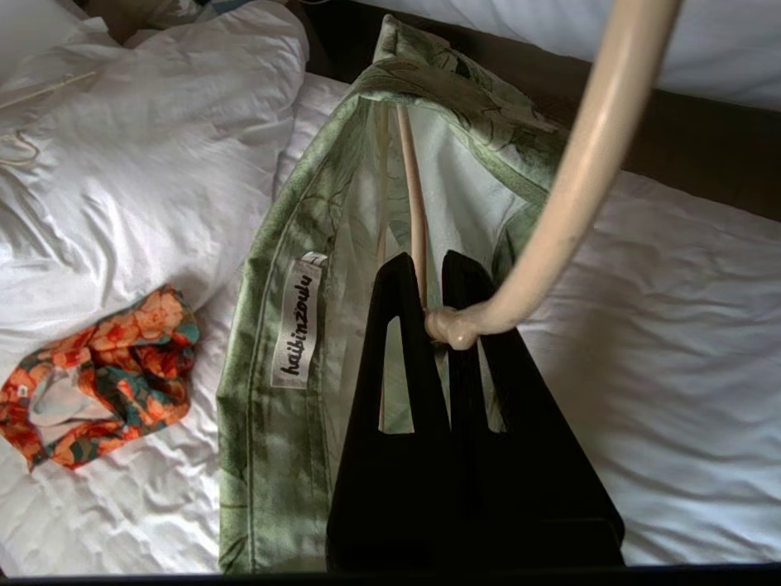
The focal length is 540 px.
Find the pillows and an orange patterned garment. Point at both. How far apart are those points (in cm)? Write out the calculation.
Pillows: at (60, 171), depth ≈ 90.6 cm
Orange patterned garment: at (93, 388), depth ≈ 91.9 cm
Offset across the image ≈ 37.5 cm
Depth offset = 91.9 − 90.6 = 1.3 cm
Total distance = √(offset across the image² + depth offset²) = √(37.5² + 1.3²) = 37.5 cm
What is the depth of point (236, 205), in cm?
104.1
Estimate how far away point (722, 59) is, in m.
1.117
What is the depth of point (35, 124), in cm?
94.0
